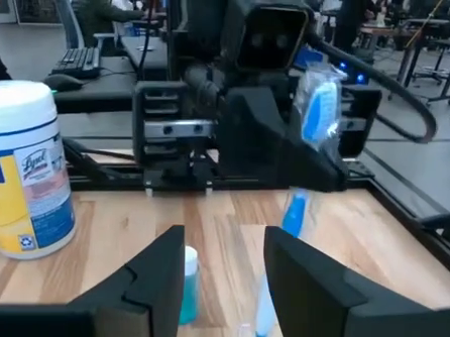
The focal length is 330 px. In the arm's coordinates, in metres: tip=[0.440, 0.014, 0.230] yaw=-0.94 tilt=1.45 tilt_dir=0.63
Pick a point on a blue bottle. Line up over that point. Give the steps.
Blue bottle: at (190, 318)
Going straight down, the gripper lands: below the picture
Error right in the picture ≈ -0.007 m
Error up in the picture ≈ 0.163 m
Picture right, in the arm's axes = (cos(yaw), sin(yaw)) = (cos(-0.94), sin(-0.94)) = (0.590, -0.808)
Picture up, in the arm's axes = (-sin(yaw), cos(yaw)) = (0.808, 0.590)
Move = error right × picture right + error up × picture up = -0.007 × (0.590, -0.808) + 0.163 × (0.808, 0.590) = (0.128, 0.102) m
Goal = tip + move = (0.440, 0.014) + (0.128, 0.102) = (0.568, 0.116) m
Length of the move = √(0.128² + 0.102²) = 0.164 m
Lined up before moving (within 0.02 m)? 0.164 ≥ 0.02, so no
